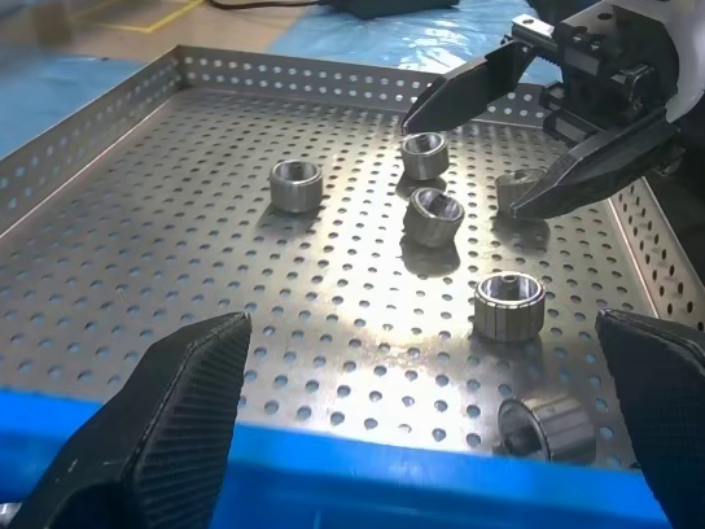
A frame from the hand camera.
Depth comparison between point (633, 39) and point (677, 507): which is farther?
Point (633, 39)

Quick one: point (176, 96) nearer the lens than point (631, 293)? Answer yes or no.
No

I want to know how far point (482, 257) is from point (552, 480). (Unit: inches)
7.8 inches

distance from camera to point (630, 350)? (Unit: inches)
3.5 inches

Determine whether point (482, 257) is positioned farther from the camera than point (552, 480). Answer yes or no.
Yes

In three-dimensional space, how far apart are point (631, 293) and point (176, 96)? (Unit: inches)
17.6 inches

